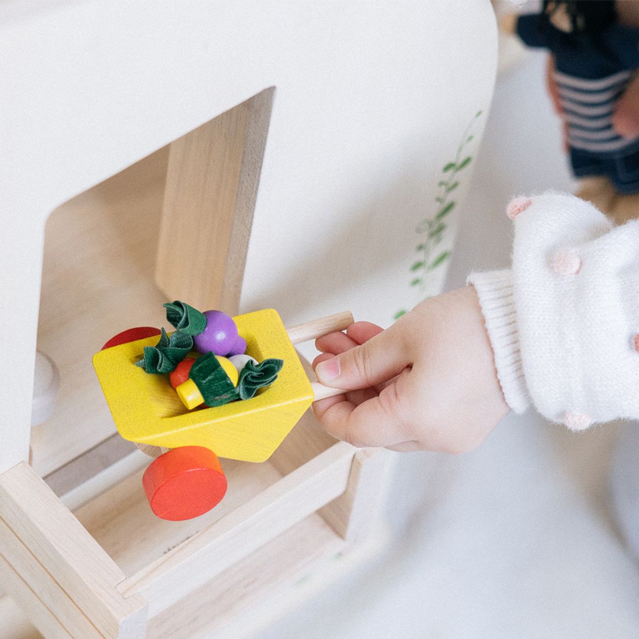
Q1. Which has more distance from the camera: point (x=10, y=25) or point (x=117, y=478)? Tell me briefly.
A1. Point (x=117, y=478) is deeper.

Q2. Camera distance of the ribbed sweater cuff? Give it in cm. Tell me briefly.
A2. Close to 47 centimeters.

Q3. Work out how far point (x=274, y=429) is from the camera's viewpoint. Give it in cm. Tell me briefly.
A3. About 45 centimeters from the camera.

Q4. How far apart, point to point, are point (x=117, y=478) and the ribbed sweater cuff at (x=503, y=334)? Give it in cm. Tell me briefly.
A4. About 18 centimeters.

